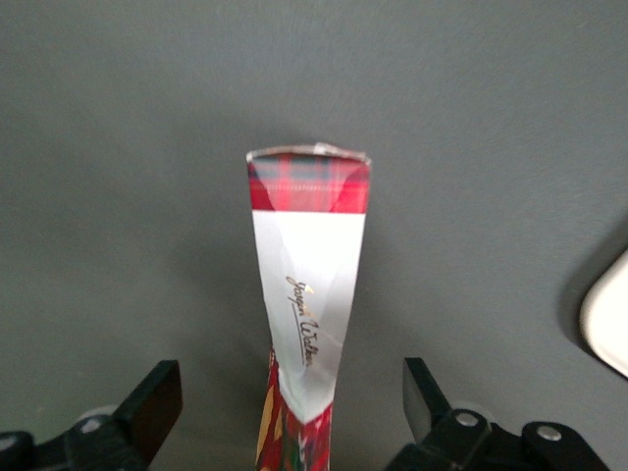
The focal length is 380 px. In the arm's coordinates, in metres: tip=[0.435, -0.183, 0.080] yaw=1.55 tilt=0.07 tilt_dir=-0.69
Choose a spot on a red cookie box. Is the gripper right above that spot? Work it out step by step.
Red cookie box: at (309, 295)
Where the gripper would land: (288, 362)
Offset right in the image ≈ 0.011 m
Offset up in the image ≈ 0.043 m
Image right, in the arm's axes = (cos(yaw), sin(yaw)) = (cos(1.55), sin(1.55)) = (0.021, 1.000)
Image up, in the arm's axes = (-sin(yaw), cos(yaw)) = (-1.000, 0.021)
Move = offset right × image right + offset up × image up = 0.011 × (0.021, 1.000) + 0.043 × (-1.000, 0.021) = (-0.043, 0.012) m
Goal = tip + move = (0.435, -0.183) + (-0.043, 0.012) = (0.392, -0.171) m
Distance to move = √((-0.043)² + 0.012²) = 0.045 m
Lined up (within 0.02 m)? 0.045 ≥ 0.02, so no
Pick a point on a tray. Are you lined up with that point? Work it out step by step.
Tray: at (608, 314)
Where the gripper would land: (288, 362)
Offset right in the image ≈ 0.185 m
Offset up in the image ≈ -0.009 m, ignoring height (the point only appears above the landing spot because of the viewpoint)
Image right, in the arm's axes = (cos(yaw), sin(yaw)) = (cos(1.55), sin(1.55)) = (0.021, 1.000)
Image up, in the arm's axes = (-sin(yaw), cos(yaw)) = (-1.000, 0.021)
Move = offset right × image right + offset up × image up = 0.185 × (0.021, 1.000) + (-0.009) × (-1.000, 0.021) = (0.013, 0.185) m
Goal = tip + move = (0.435, -0.183) + (0.013, 0.185) = (0.448, 0.002) m
Distance to move = √(0.013² + 0.185²) = 0.185 m
Lined up (within 0.02 m)? 0.185 ≥ 0.02, so no
